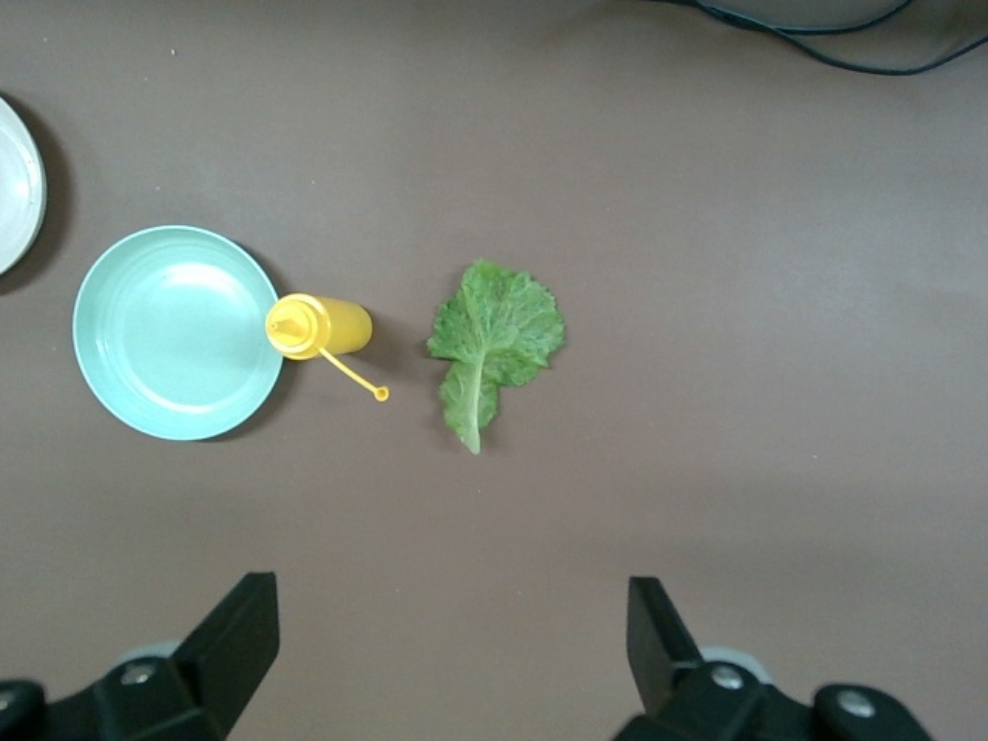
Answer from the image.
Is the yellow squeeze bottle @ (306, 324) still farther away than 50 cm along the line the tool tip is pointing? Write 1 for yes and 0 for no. 0
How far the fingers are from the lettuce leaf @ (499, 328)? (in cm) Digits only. 40.1
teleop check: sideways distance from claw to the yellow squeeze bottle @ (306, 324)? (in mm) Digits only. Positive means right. -121
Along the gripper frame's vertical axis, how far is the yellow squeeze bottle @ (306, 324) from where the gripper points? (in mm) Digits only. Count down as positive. -63
